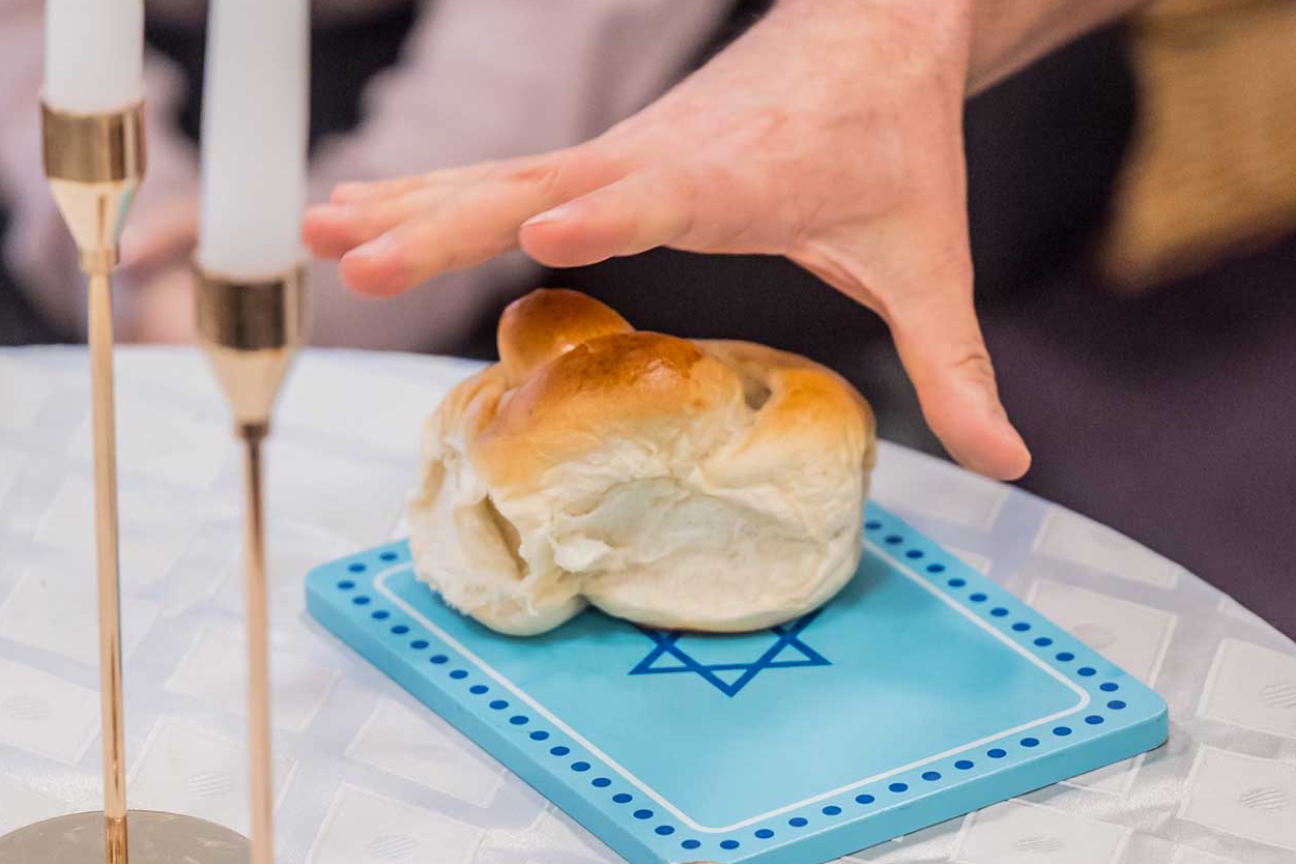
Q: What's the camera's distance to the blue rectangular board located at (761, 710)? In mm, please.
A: About 1127 millimetres.
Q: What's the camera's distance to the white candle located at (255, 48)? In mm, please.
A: About 873 millimetres.
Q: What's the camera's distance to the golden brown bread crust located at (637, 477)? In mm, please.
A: About 1139 millimetres.
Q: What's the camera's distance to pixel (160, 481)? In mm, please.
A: About 1238 millimetres.
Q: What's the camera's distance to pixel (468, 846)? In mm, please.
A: About 1091 millimetres.
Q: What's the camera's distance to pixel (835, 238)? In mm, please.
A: About 1195 millimetres.
